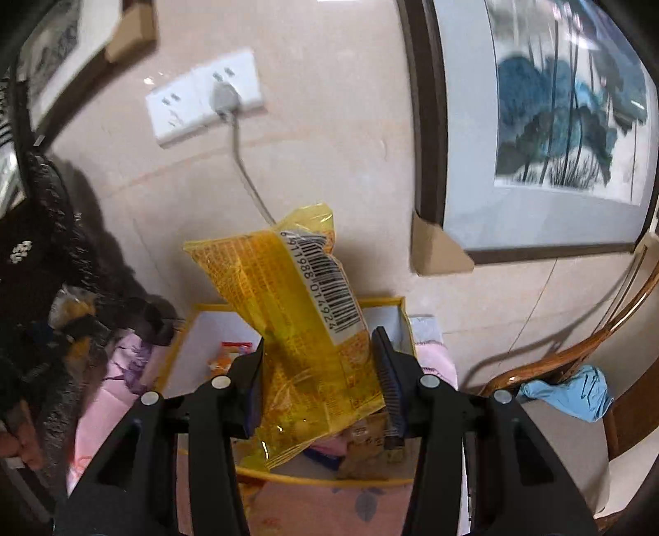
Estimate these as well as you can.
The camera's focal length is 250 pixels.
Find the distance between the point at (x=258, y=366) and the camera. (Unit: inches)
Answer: ~3.3in.
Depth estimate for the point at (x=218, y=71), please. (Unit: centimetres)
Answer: ~21.3cm.
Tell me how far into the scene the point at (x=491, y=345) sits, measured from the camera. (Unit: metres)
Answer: ~0.506m.
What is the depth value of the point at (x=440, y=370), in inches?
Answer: ~13.4in.
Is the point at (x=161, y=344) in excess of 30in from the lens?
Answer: No.
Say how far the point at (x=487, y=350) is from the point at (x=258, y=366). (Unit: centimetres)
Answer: ~63.3cm.
